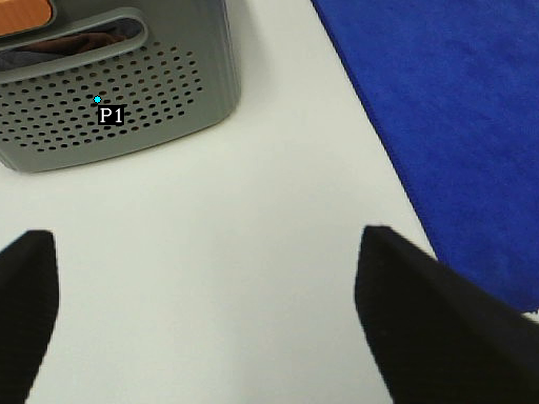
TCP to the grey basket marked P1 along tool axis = 0.283 metres
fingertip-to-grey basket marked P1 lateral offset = 0.079 metres left
